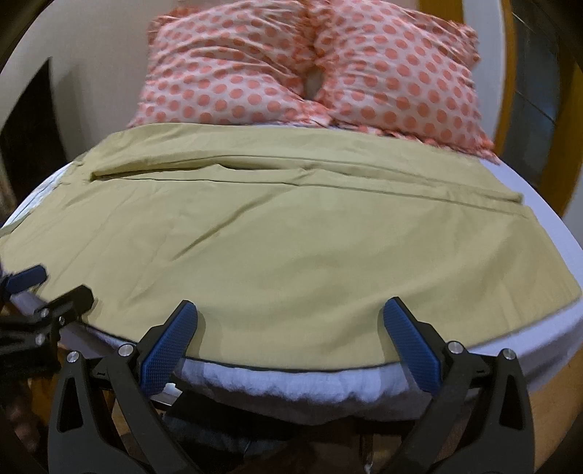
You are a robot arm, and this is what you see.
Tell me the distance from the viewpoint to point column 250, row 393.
About 90 millimetres.
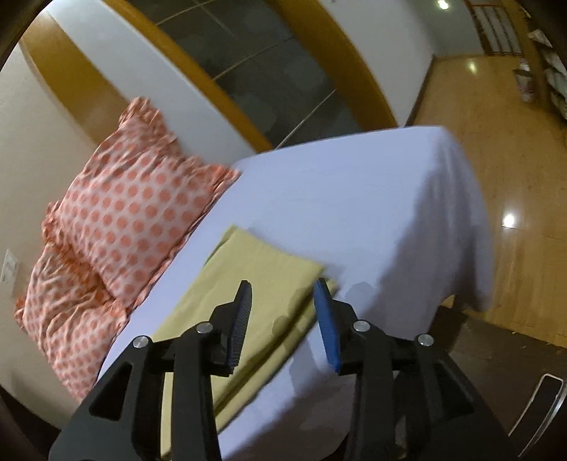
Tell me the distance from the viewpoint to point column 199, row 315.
About 224 millimetres.
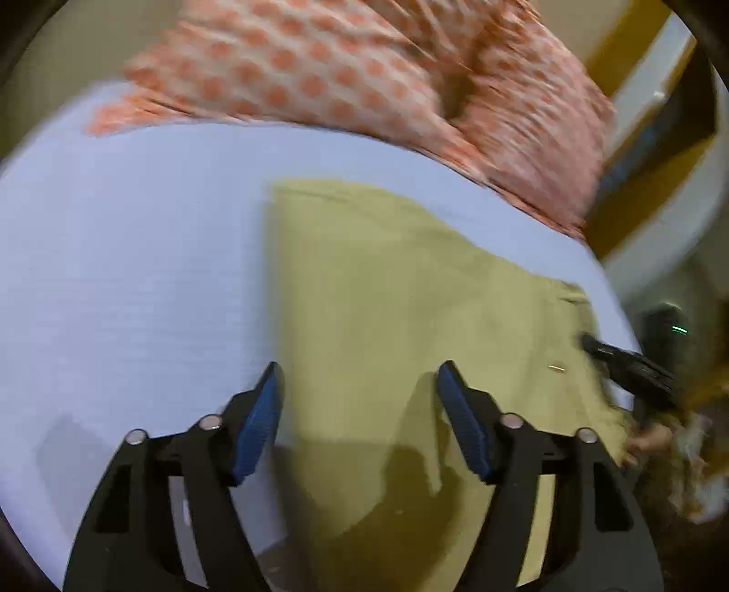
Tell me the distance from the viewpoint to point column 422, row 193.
About 280 millimetres.
